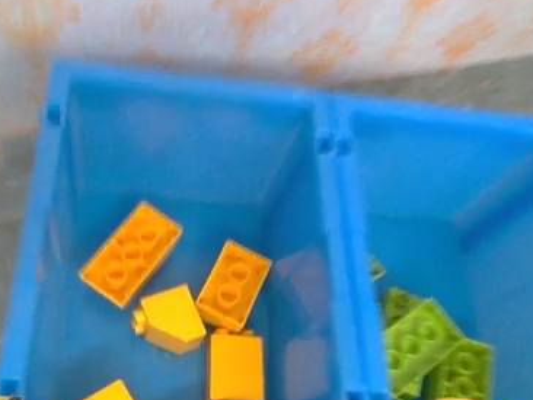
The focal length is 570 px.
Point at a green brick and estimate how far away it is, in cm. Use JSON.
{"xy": [424, 335], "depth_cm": 35.3}
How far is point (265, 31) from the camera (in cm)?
40.5
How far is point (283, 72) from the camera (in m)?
0.451
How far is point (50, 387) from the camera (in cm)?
30.1
